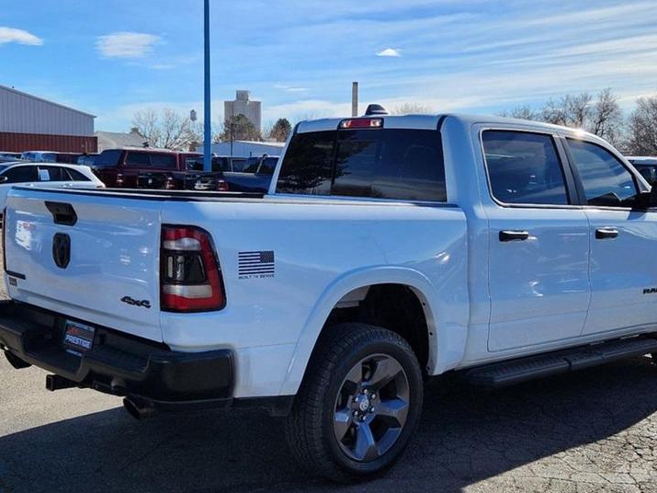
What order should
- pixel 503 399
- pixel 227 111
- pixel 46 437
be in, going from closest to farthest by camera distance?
pixel 46 437
pixel 503 399
pixel 227 111

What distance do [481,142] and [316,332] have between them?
5.84 ft

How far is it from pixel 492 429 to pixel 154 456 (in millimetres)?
2151

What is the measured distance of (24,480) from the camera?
3950 millimetres

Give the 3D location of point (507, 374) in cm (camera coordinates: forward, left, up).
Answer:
(444, -110, -78)

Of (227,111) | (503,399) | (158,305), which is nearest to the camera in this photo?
(158,305)

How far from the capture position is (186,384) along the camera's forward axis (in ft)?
10.6

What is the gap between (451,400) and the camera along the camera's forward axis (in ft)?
17.9

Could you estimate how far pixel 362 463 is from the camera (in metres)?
3.91

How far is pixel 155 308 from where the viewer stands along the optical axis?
331cm

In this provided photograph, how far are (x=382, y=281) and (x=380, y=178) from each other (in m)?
1.22

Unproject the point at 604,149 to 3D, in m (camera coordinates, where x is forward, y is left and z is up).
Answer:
(5.53, -2.11, 0.74)

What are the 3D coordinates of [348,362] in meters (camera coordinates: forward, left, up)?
(3.73, -0.10, -0.59)

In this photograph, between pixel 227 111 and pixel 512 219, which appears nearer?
pixel 512 219

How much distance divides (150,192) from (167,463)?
173cm

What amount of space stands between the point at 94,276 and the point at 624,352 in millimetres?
3725

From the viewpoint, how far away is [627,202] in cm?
545

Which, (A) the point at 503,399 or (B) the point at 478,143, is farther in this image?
(A) the point at 503,399

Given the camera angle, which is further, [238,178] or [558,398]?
[238,178]

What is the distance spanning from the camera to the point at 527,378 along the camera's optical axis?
454cm

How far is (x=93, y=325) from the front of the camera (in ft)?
12.2

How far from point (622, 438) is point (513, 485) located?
1.16 meters

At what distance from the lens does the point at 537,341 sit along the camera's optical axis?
15.5ft
